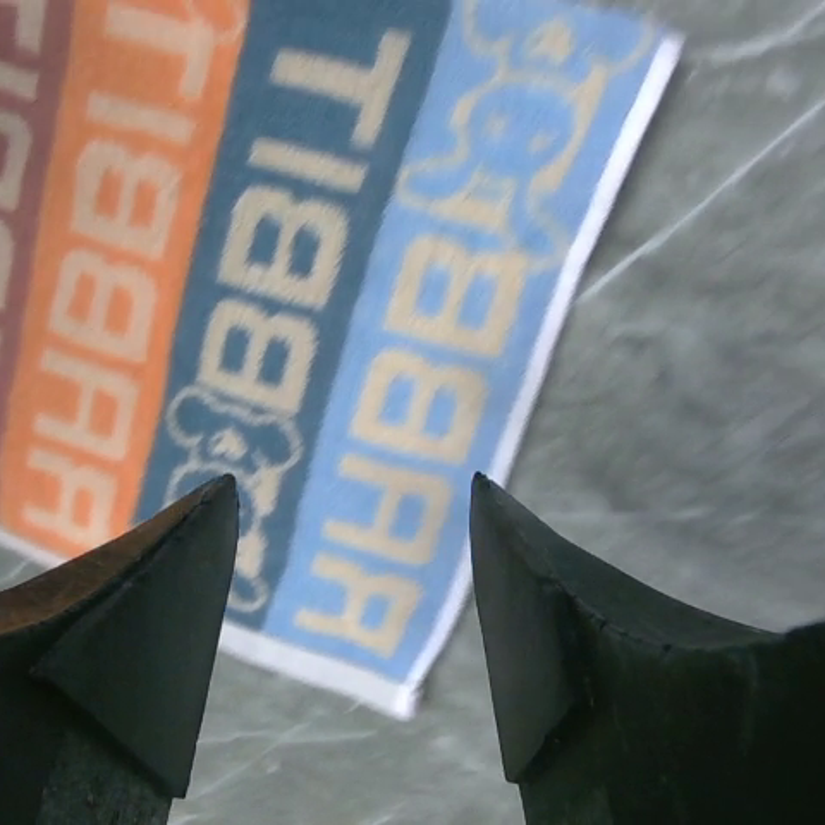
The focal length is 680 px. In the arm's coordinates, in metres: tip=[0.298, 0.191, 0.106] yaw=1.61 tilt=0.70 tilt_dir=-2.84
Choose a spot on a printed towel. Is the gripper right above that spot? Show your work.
Printed towel: at (267, 241)
Going straight down, the gripper lands at: (417, 410)
Offset right in the image: about -0.052 m
Offset up in the image: about 0.057 m
Image right, in the arm's axes = (cos(yaw), sin(yaw)) = (cos(1.61), sin(1.61)) = (-0.039, 0.999)
Image up, in the arm's axes = (-sin(yaw), cos(yaw)) = (-0.999, -0.039)
Move = offset right * image right + offset up * image up = -0.052 * (-0.039, 0.999) + 0.057 * (-0.999, -0.039) = (-0.055, -0.054) m
Target = tip + move = (0.298, 0.191) + (-0.055, -0.054) = (0.243, 0.137) m
Length of the move = sqrt((-0.055)^2 + (-0.054)^2) = 0.077 m
Lined up (within 0.02 m)? 0.077 >= 0.02, so no
